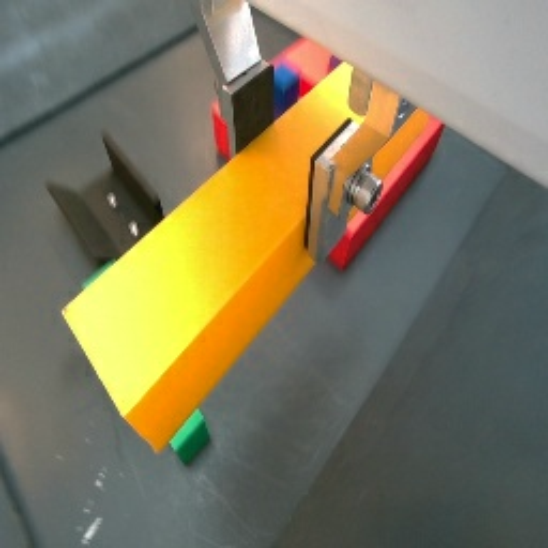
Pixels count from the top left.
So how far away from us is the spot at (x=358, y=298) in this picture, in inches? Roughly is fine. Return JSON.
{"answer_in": 15}

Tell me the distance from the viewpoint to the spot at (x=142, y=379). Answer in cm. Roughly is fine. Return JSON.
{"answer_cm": 11}

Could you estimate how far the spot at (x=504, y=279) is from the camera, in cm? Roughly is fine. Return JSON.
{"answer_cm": 33}

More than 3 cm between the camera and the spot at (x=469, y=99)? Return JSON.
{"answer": true}

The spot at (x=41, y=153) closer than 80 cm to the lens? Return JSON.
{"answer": true}

